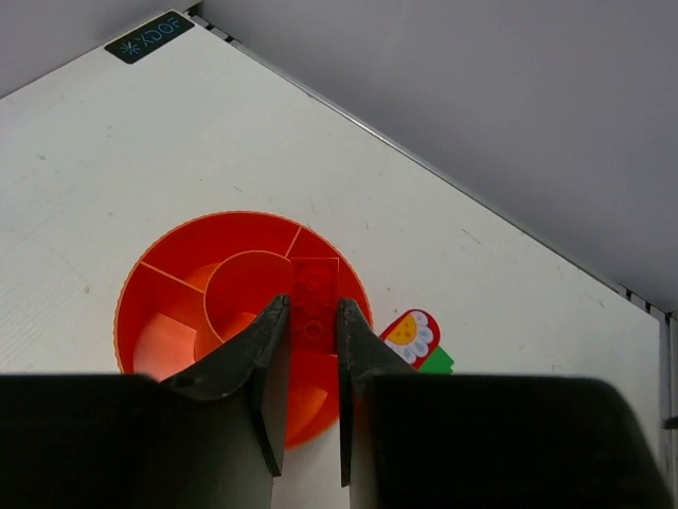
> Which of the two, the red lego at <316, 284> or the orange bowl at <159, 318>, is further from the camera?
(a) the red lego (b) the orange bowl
b
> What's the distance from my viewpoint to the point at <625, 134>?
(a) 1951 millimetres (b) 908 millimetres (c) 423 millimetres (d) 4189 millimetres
c
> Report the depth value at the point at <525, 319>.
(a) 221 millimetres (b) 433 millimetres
b
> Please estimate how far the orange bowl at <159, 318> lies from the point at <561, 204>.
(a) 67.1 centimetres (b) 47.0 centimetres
b
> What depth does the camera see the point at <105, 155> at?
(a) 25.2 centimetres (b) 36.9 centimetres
b
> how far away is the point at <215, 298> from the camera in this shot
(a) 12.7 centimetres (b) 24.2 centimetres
b
